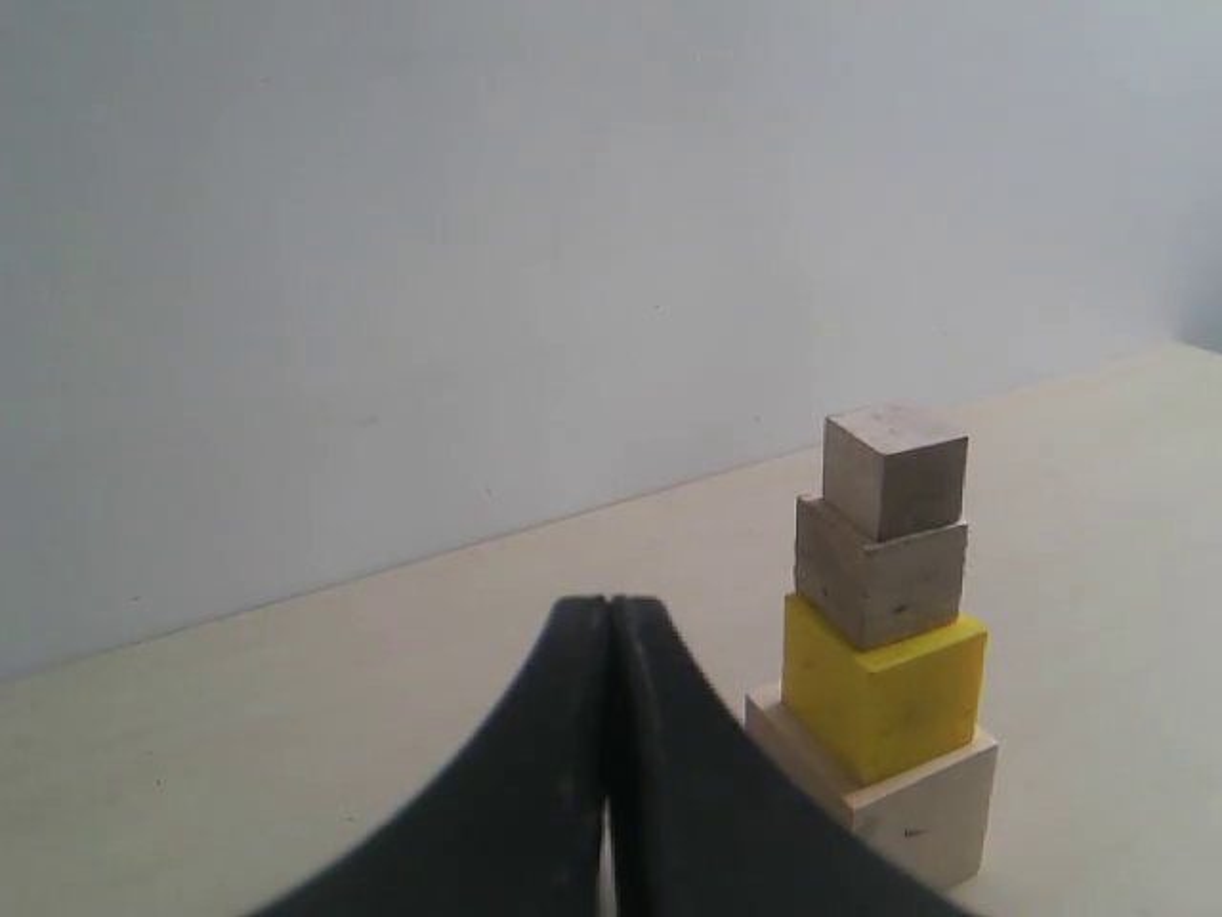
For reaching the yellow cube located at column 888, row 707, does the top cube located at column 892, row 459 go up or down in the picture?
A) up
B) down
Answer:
B) down
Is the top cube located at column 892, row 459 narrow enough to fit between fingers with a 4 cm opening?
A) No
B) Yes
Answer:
A) No
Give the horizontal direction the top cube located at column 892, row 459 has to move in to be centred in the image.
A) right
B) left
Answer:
B) left
